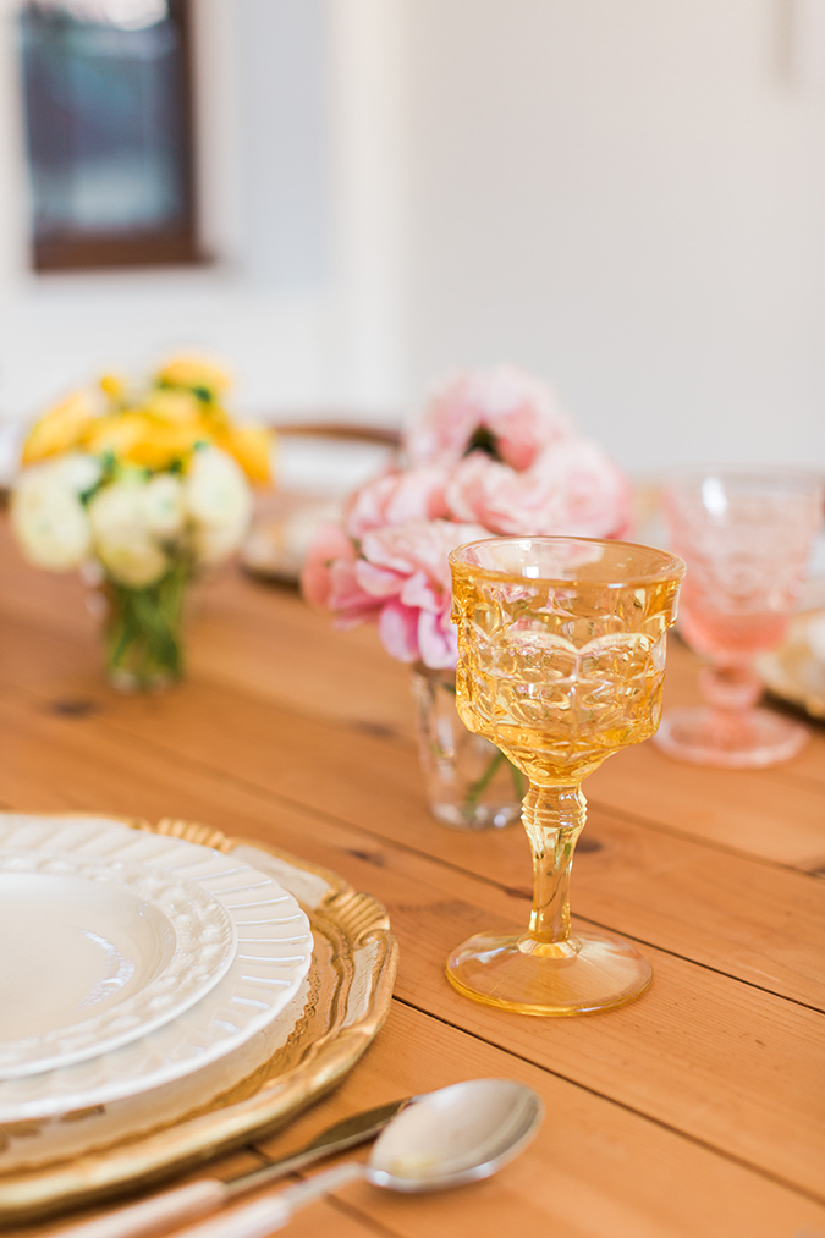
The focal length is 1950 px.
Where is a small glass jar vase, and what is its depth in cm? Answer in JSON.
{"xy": [461, 761], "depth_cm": 77.9}
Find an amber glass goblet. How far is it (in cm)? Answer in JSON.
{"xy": [559, 731], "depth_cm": 62.0}
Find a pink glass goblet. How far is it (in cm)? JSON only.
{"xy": [738, 605], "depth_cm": 86.0}
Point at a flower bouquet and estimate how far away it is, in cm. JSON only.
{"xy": [440, 510], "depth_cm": 75.5}
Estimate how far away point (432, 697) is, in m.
0.78
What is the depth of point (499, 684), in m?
0.63
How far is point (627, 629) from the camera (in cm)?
61.4
